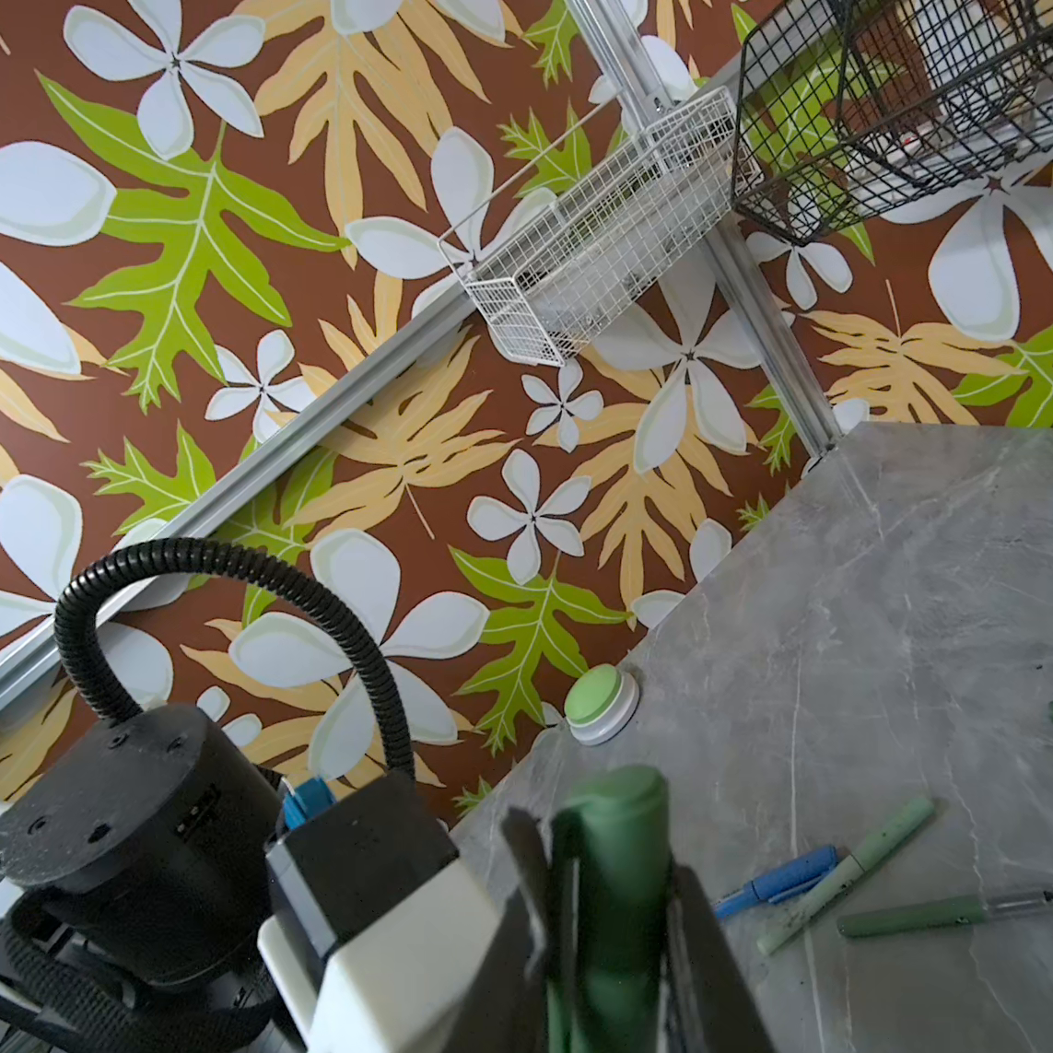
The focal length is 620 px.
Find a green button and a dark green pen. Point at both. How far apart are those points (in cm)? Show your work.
Green button: pixel (591, 696), depth ≈ 65.9 cm
Dark green pen: pixel (953, 911), depth ≈ 34.0 cm
Difference in the image plane ≈ 20.5 cm
Depth difference = 65.9 − 34.0 = 31.9 cm
Distance = √(difference in the image plane² + depth difference²) = √(20.5² + 31.9²) = 37.9 cm
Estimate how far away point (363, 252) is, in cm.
62.2
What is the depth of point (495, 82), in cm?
64.0
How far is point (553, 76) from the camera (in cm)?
66.0
